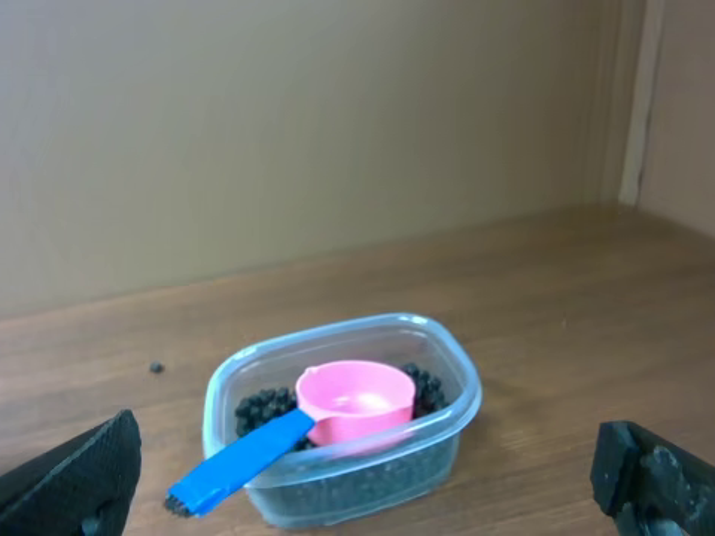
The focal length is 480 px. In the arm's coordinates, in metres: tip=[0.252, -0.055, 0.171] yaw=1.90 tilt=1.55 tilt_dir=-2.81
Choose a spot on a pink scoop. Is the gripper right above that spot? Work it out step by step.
Pink scoop: at (355, 393)
Where the gripper would land: below the image
Offset right in the image ≈ -0.029 m
Offset up in the image ≈ 0.182 m
Image right, in the arm's axes = (cos(yaw), sin(yaw)) = (cos(1.90), sin(1.90)) = (-0.323, 0.946)
Image up, in the arm's axes = (-sin(yaw), cos(yaw)) = (-0.946, -0.323)
Move = offset right * image right + offset up * image up = -0.029 * (-0.323, 0.946) + 0.182 * (-0.946, -0.323) = (-0.163, -0.086) m
Target = tip + move = (0.252, -0.055) + (-0.163, -0.086) = (0.089, -0.141) m
Length of the move = sqrt((-0.163)^2 + (-0.086)^2) = 0.184 m
Lined up (within 0.02 m)? 0.184 >= 0.02, so no
